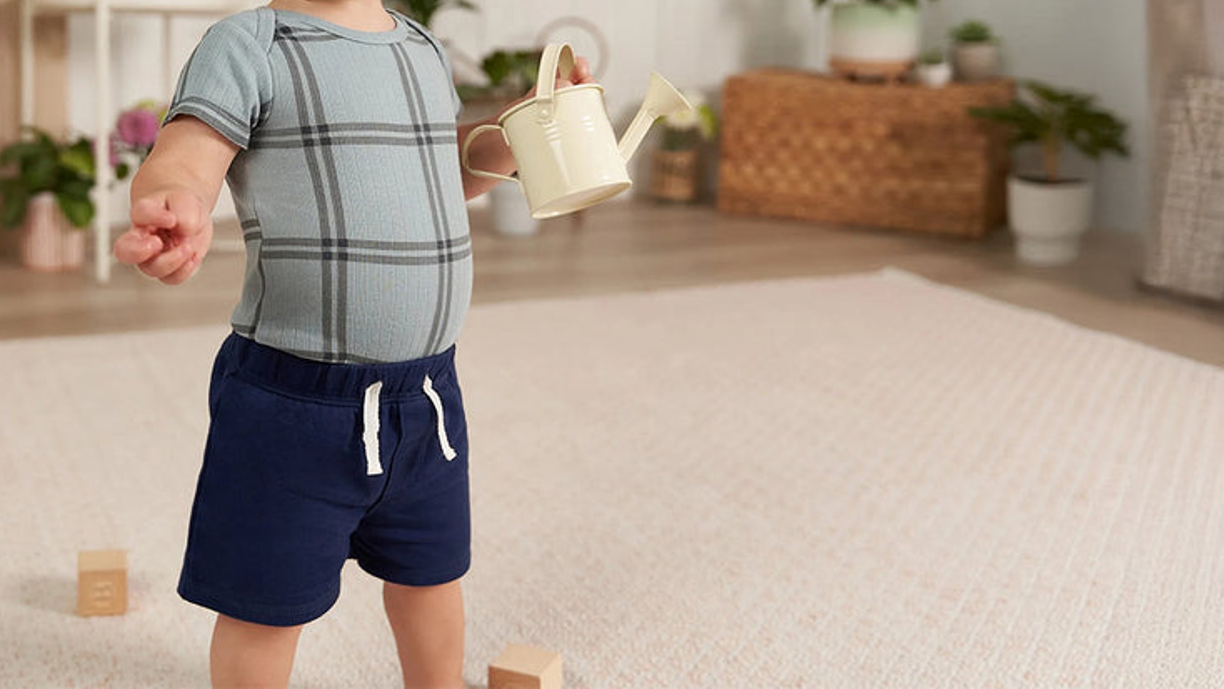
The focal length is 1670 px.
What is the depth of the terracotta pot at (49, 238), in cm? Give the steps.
Edges: (51, 194), (51, 273)
Actual size ≈ 14.4 cm
Size in pixels = 273 - 194 = 79 px
Depth = focal length * actual size / size in pixels = 1670 * 14.4 / 79 = 304.4 cm
